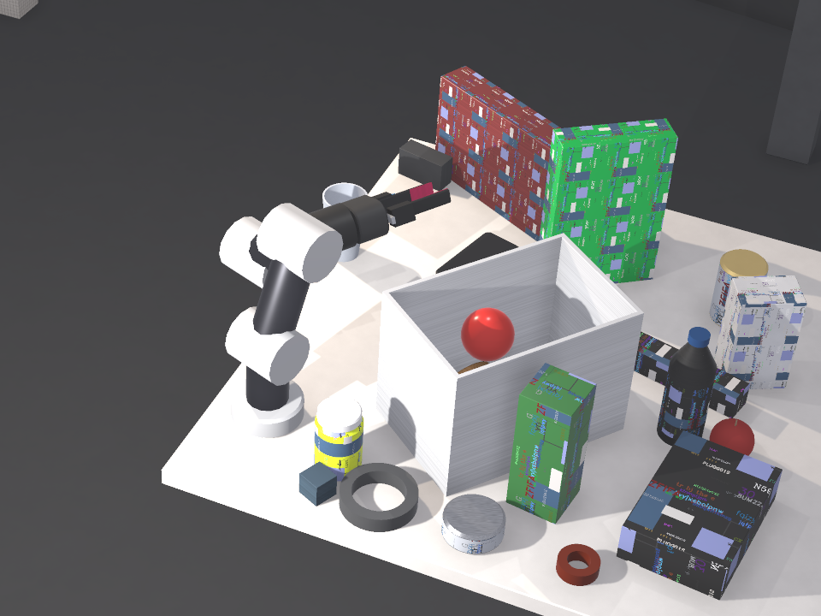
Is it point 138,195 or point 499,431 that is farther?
point 138,195

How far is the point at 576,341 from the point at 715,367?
0.224 meters

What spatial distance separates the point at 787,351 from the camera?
2.619 meters

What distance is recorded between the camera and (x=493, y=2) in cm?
507.5

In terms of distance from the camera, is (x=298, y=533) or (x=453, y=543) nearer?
(x=453, y=543)

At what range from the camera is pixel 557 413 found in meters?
2.310

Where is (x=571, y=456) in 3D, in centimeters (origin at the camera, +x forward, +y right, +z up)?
(237.3, 21.5, -19.8)

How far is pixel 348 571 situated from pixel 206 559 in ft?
0.895

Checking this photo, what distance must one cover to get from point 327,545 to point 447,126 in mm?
924

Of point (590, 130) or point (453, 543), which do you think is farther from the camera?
point (590, 130)

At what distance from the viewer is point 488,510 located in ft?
7.858

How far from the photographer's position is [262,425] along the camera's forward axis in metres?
2.509

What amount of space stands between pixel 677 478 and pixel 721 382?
24.0 centimetres

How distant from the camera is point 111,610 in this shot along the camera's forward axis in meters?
3.296

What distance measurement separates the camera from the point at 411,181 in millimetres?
3023

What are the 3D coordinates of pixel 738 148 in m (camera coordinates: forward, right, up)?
(4.571, 0.842, 0.410)

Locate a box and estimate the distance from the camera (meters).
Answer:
(611, 193), 2.716 meters

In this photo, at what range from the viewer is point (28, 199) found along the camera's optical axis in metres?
4.246
